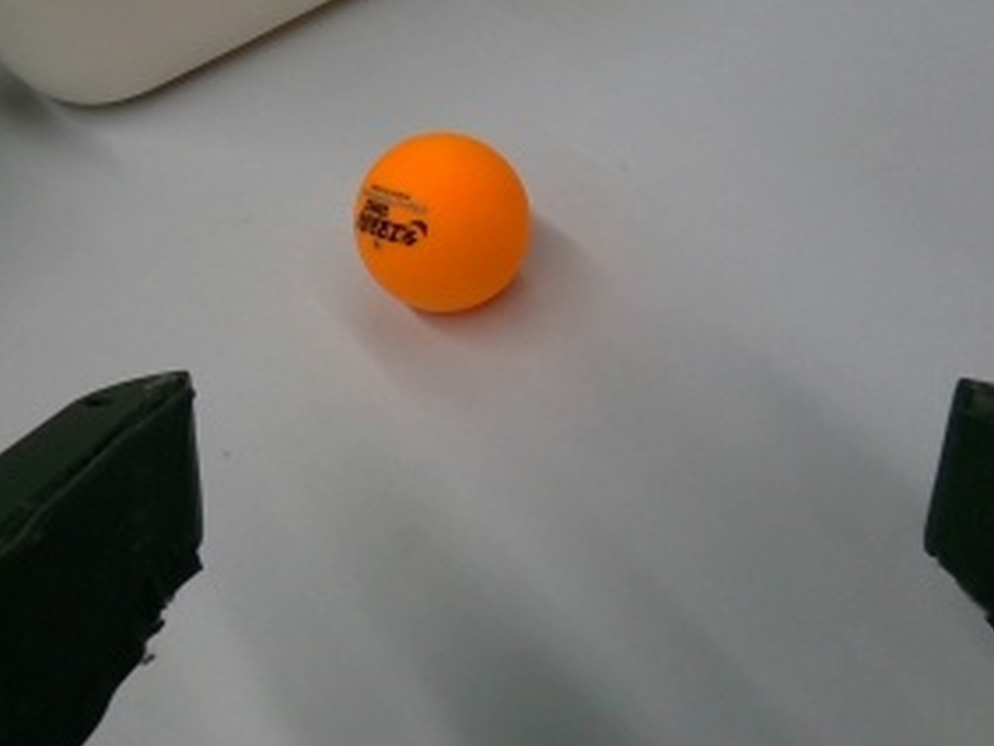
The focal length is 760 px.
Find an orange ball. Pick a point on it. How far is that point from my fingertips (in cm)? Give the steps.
Where the fingertips would meet: at (545, 383), depth ≈ 11.2 cm
Orange ball: at (442, 218), depth ≈ 15.7 cm
Forward = object depth − fingertip depth = 15.7 − 11.2 = 4.5 cm
Right of the fingertips ≈ -1.8 cm
Down from the fingertips ≈ -3.1 cm
Total distance = √(forward² + right² + down²) = √(4.5² + (-1.8)² + (-3.1)²) = 5.8 cm
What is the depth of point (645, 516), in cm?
14.9
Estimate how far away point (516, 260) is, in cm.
16.9
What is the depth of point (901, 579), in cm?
13.6
